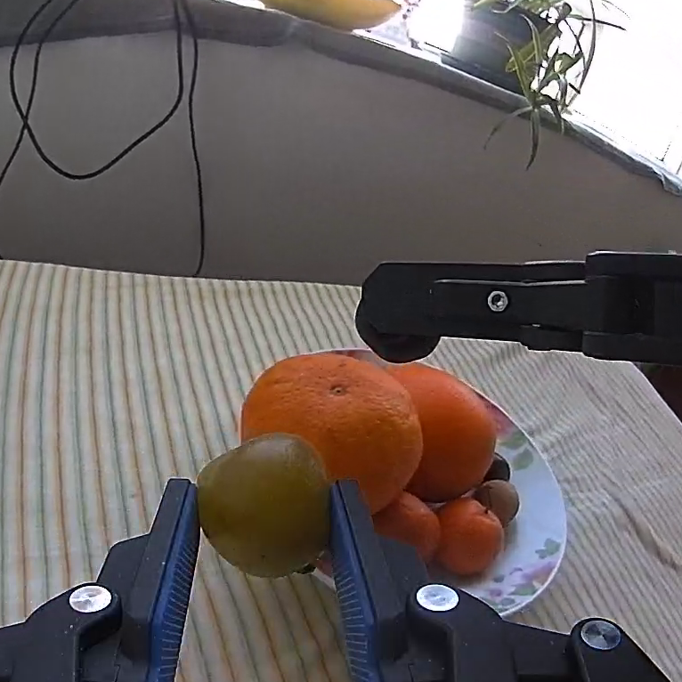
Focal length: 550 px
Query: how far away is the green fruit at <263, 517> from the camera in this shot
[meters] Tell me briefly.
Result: 0.12 m.
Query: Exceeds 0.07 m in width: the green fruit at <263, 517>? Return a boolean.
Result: False
